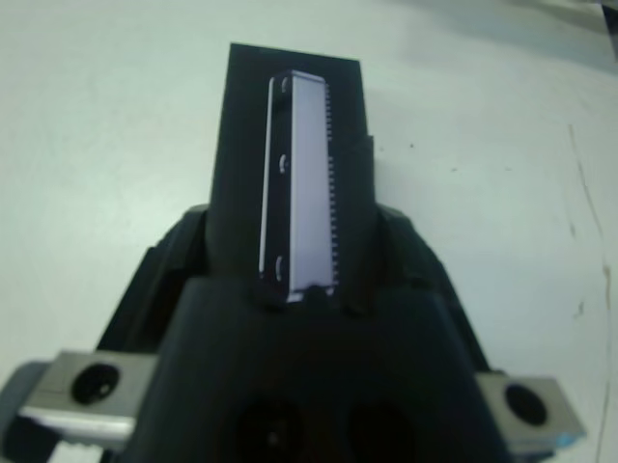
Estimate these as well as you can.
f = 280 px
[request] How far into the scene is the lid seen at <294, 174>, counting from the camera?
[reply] It's about 95 millimetres away.
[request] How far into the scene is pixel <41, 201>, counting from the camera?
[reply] It's about 180 millimetres away.
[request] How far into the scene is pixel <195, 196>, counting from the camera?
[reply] It's about 185 millimetres away.
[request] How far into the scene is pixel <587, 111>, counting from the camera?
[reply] It's about 205 millimetres away.
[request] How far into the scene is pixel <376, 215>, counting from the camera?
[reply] It's about 95 millimetres away.
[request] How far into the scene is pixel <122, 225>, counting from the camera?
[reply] It's about 180 millimetres away.
